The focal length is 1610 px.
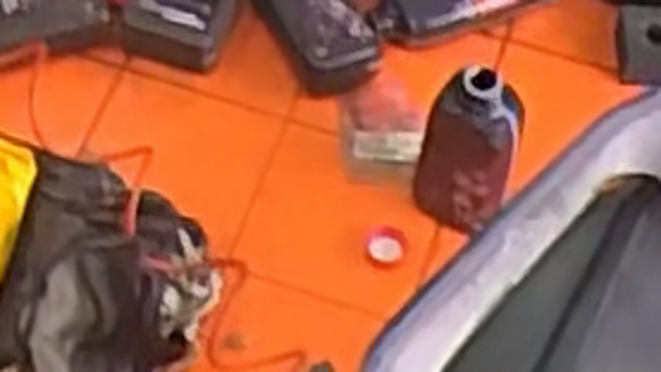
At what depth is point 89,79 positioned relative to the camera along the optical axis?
1.729 meters

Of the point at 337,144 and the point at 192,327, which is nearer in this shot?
the point at 192,327

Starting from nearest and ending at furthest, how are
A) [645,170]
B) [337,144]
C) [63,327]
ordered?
[645,170] < [63,327] < [337,144]

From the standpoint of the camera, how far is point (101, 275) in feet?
4.893

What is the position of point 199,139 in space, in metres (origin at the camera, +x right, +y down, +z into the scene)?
(-0.140, -0.049, 1.709)

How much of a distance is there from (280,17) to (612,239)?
100.1 centimetres

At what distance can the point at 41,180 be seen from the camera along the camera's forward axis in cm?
153.0

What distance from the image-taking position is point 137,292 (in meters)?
1.492

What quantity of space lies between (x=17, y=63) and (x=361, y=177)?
1.265 feet

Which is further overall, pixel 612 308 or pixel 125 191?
pixel 125 191

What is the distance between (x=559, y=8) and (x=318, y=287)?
1.386 feet

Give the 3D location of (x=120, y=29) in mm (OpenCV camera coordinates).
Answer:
(-229, -170, 1747)

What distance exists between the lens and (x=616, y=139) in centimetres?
77.2

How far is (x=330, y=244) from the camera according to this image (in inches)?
65.73

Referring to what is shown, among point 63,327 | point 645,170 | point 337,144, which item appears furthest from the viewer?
point 337,144

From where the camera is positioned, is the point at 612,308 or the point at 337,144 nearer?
the point at 612,308

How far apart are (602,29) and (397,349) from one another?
1.070 m

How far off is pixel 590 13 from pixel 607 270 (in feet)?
3.347

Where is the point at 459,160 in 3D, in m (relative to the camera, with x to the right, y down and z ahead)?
(0.128, -0.025, 1.598)

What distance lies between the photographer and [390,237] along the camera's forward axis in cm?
167.2

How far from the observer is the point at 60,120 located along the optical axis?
1708 mm

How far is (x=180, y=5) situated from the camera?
5.724 feet

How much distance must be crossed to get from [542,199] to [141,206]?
81.1 cm
